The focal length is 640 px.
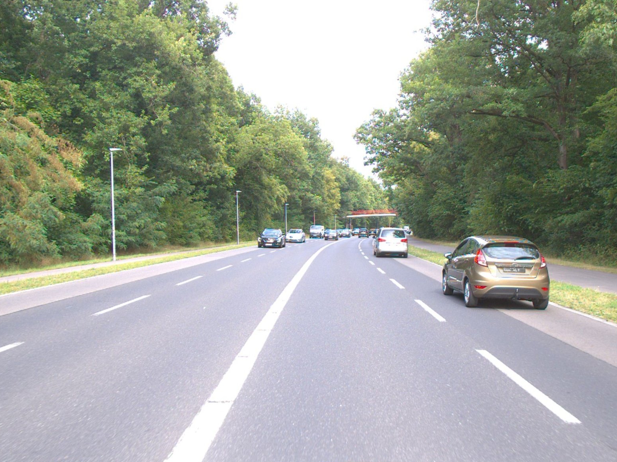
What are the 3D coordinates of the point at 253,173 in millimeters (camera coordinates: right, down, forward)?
(-6573, -6663, 77470)

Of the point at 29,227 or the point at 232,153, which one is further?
the point at 232,153

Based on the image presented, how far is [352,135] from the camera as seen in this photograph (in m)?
75.3

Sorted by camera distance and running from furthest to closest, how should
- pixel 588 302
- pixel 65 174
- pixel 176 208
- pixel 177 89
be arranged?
pixel 176 208 → pixel 177 89 → pixel 65 174 → pixel 588 302

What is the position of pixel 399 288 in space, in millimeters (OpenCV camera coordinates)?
(2366, 1443, 16612)

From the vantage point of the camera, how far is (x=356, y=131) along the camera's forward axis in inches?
2930

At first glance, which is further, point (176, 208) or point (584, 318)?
point (176, 208)

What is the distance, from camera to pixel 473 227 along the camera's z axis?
173ft

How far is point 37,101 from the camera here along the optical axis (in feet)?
111

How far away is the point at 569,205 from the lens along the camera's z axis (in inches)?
1351

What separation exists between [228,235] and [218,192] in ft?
17.6

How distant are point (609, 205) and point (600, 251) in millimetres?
2828

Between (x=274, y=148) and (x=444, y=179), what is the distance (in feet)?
64.4

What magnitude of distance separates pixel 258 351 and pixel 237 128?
235ft

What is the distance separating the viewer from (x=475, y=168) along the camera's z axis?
4443 cm

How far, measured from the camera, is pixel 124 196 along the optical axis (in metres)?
36.7

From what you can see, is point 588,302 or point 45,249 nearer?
point 588,302

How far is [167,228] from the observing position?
48247 millimetres

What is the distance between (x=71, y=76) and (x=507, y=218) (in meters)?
29.4

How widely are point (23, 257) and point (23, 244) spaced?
0.74 metres

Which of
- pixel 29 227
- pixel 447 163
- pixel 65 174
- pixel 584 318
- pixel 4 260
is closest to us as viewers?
pixel 584 318

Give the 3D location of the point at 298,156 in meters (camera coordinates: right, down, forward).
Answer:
(-1.12, -7.93, 71.84)

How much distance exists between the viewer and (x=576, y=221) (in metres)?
30.9
